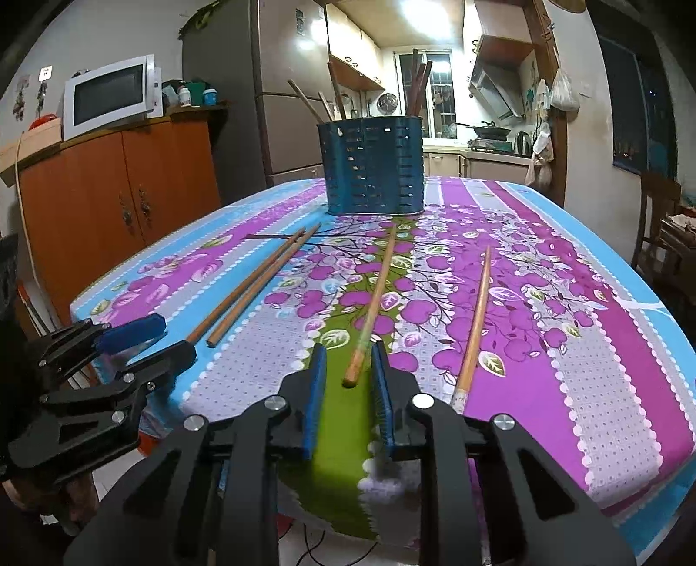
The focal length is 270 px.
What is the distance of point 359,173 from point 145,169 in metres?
0.838

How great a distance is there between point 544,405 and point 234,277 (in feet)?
0.862

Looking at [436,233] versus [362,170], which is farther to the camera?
[362,170]

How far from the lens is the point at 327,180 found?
0.380 m

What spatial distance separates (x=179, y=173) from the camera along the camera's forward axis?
811 mm

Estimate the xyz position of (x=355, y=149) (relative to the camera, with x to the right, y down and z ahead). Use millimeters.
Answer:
(8, -188, 331)

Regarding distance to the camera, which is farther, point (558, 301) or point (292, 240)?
point (292, 240)

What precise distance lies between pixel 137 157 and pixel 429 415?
105.7 cm

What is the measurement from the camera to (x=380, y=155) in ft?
1.069

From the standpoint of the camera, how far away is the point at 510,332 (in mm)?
142

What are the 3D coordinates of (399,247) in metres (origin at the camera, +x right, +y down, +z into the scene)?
(0.051, -0.041, 0.266)

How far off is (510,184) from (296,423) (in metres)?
0.792

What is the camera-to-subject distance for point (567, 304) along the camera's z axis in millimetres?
155

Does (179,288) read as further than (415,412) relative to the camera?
Yes

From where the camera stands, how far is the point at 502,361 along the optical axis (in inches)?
4.90

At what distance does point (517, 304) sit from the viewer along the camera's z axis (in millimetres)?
165

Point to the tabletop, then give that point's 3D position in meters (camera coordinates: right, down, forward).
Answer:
(544, 305), at (0.144, 0.013, 0.158)

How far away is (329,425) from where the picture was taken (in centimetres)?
10.7
